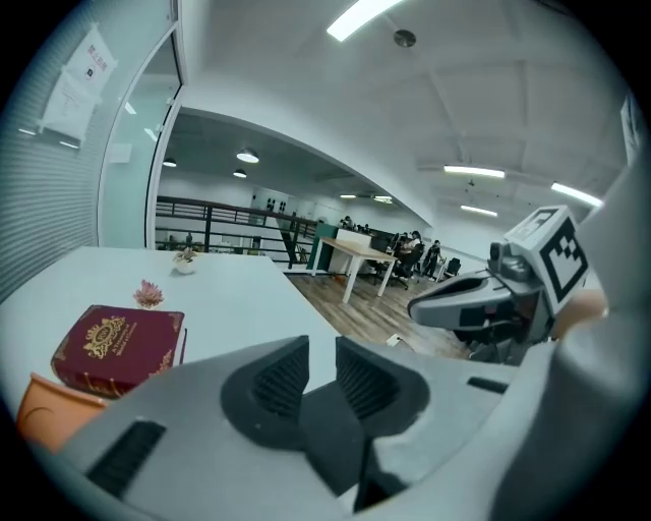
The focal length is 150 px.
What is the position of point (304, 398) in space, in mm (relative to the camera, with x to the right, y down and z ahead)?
(-30, 214, 190)

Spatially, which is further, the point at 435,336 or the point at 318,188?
the point at 318,188

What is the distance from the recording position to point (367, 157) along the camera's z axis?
8.821 ft

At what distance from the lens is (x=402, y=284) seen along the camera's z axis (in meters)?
3.650

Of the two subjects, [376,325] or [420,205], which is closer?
[376,325]

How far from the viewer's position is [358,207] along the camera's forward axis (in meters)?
5.733

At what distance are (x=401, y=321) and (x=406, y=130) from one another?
3.770 meters

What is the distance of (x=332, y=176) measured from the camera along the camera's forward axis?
4.863m

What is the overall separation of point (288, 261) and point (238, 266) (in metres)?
2.098

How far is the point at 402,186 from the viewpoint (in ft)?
11.757

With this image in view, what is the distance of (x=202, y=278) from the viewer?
16.85 inches

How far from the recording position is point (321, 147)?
84.50 inches

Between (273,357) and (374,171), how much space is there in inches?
142.53

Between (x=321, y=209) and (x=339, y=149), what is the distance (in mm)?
3150

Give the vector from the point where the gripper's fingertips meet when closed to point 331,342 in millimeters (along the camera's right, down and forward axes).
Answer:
(8, 136, 221)

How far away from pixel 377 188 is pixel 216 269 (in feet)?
12.358

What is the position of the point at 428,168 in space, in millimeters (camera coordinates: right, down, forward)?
(2840, -2512, 3337)

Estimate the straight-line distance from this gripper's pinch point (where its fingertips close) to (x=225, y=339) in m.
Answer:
0.270

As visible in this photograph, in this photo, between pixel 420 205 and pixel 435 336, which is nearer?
pixel 435 336

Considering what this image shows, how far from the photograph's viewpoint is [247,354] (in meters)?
0.072

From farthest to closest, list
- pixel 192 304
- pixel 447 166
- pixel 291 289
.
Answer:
pixel 447 166, pixel 291 289, pixel 192 304

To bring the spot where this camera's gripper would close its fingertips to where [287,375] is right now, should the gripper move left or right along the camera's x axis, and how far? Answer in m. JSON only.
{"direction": "left", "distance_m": 0.030}

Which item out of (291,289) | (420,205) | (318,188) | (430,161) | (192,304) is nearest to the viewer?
(192,304)

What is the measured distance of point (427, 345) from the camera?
1464mm

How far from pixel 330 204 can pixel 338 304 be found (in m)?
4.501

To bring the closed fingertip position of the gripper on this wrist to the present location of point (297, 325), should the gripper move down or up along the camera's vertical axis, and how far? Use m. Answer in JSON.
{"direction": "down", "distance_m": 0.107}

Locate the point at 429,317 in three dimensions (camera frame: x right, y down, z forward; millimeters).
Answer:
(104, 57, 129)
